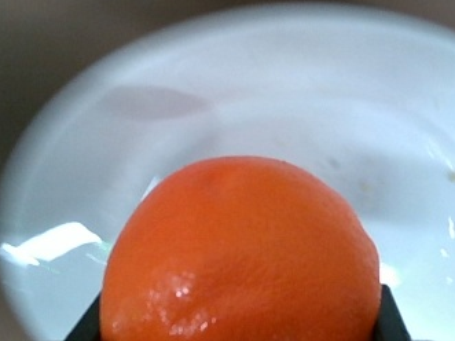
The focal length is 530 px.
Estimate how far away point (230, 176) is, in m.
0.133
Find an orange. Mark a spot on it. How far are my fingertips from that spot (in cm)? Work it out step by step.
Where the fingertips would meet: pixel (245, 306), depth ~ 16.4 cm
Orange: pixel (242, 292), depth ~ 11.4 cm
Forward = object depth - fingertip depth = 11.4 - 16.4 = -5.0 cm
Right of the fingertips ~ 0.2 cm
Down from the fingertips ~ -2.2 cm
Straight-line distance = sqrt(forward**2 + right**2 + down**2) = sqrt((-5.0)**2 + 0.2**2 + (-2.2)**2) = 5.5 cm
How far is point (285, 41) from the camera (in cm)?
18.2
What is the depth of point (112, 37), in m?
0.191
